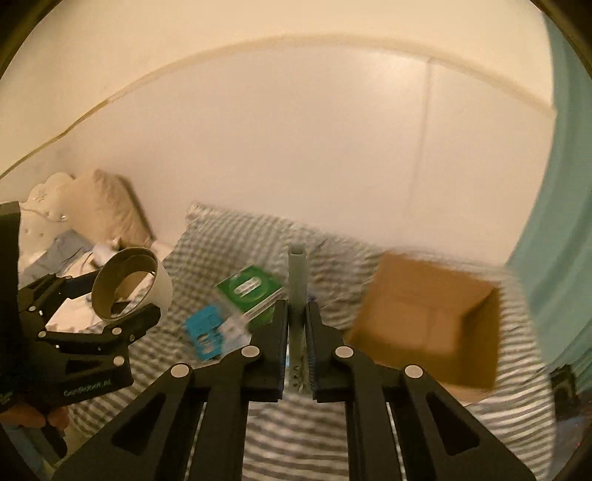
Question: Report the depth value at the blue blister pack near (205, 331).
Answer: 35.9 centimeters

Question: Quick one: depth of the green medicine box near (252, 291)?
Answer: 35.7 centimeters

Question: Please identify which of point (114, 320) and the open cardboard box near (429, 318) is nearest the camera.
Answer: Point (114, 320)

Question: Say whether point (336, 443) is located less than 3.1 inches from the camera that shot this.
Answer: Nope

